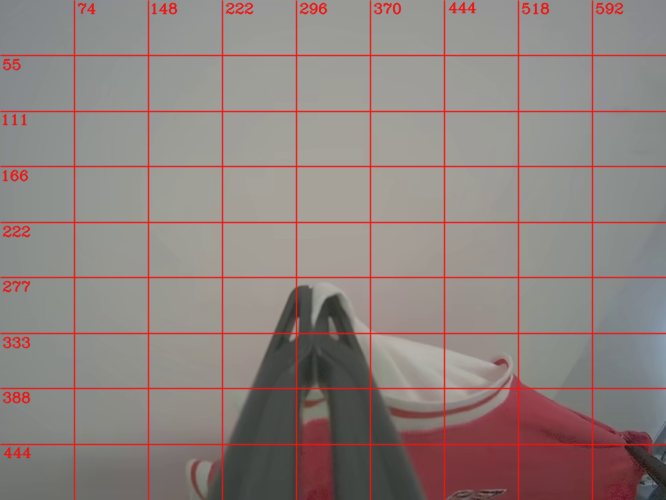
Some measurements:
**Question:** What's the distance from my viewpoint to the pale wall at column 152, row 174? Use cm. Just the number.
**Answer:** 22.1

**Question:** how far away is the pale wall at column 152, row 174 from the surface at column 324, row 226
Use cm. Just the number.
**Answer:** 12.9

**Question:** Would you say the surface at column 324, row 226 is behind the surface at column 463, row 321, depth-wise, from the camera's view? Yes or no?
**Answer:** No.

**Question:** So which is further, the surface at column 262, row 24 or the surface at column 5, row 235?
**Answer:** surface at column 262, row 24

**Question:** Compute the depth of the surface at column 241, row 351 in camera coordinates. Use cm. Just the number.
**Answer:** 27.3

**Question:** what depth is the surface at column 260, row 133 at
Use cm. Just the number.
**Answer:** 23.7

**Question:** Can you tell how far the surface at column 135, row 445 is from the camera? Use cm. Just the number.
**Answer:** 25.8

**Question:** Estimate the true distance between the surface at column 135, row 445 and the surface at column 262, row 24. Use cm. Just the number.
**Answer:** 33.8

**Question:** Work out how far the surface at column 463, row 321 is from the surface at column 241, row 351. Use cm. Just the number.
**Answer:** 23.0

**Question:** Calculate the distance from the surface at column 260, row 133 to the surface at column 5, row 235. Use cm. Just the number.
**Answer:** 17.7

